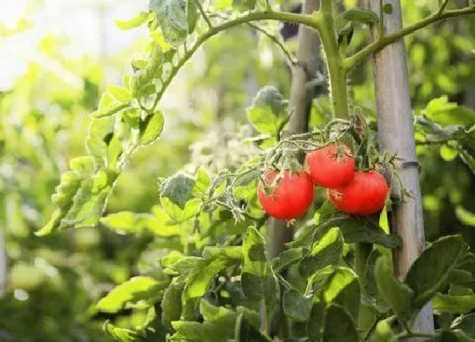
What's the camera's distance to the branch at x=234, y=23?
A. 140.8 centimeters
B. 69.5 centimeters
A
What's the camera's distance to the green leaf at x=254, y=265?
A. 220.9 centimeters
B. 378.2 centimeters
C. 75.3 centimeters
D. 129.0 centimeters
D
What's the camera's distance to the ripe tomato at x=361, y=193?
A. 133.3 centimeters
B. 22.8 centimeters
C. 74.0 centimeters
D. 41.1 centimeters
A
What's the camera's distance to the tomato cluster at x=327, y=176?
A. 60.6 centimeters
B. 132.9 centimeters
B
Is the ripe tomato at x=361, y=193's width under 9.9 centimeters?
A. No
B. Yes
B
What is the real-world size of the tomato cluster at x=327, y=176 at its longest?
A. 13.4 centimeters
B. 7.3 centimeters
A
